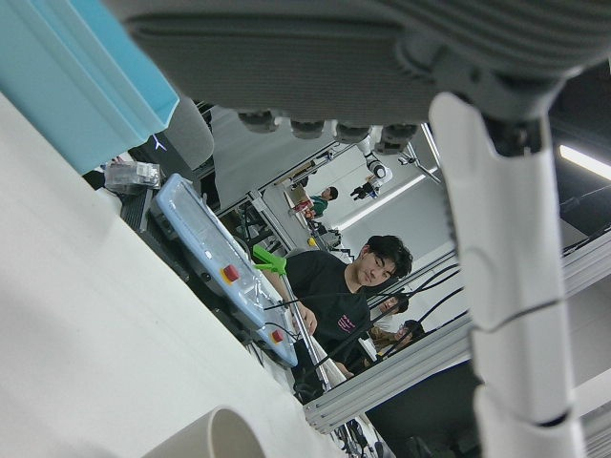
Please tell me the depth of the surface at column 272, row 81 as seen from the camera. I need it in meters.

The surface at column 272, row 81 appears at a camera distance of 0.087 meters.

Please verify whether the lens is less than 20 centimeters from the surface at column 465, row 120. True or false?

True

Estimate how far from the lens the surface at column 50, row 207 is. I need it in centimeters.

The surface at column 50, row 207 has a depth from the camera of 43.9 centimeters.

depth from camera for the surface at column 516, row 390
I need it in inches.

In this image, the depth of the surface at column 516, row 390 is roughly 3.8 inches.

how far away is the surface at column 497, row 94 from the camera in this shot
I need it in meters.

The distance between the lens and the surface at column 497, row 94 is 0.071 meters.

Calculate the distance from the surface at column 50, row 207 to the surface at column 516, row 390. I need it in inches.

The vector from the surface at column 50, row 207 to the surface at column 516, row 390 has a length of 18.1 inches.

